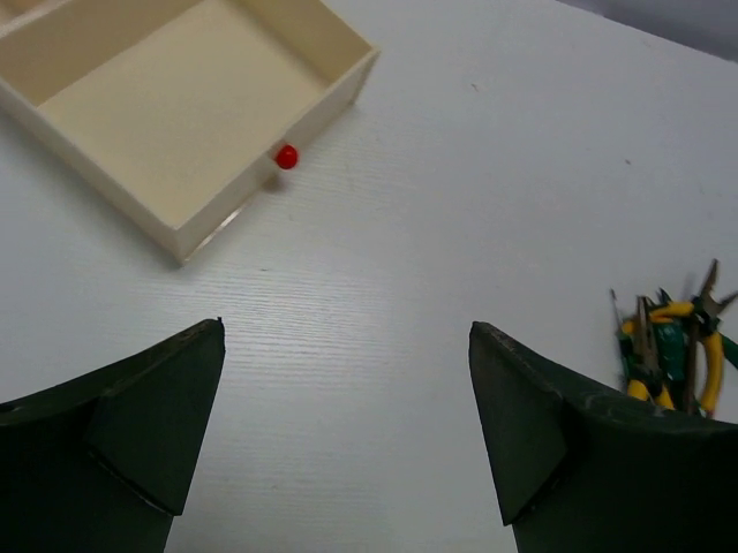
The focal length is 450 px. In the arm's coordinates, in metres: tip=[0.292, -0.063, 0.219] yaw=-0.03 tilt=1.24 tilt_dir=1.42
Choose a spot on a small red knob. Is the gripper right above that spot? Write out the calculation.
Small red knob: pixel (288, 156)
Going straight down, the gripper lands at: (264, 389)
Offset right in the image ≈ 0.000 m
Offset up in the image ≈ 0.170 m
Image right, in the arm's axes = (cos(yaw), sin(yaw)) = (cos(-0.03), sin(-0.03)) = (1.000, -0.030)
Image up, in the arm's axes = (-sin(yaw), cos(yaw)) = (0.030, 1.000)
Move = offset right × image right + offset up × image up = 0.000 × (1.000, -0.030) + 0.170 × (0.030, 1.000) = (0.005, 0.170) m
New position = tip + move = (0.292, -0.063) + (0.005, 0.170) = (0.297, 0.107) m
Distance to move = √(0.005² + 0.170²) = 0.170 m
Lined up (within 0.02 m)? 0.170 ≥ 0.02, so no
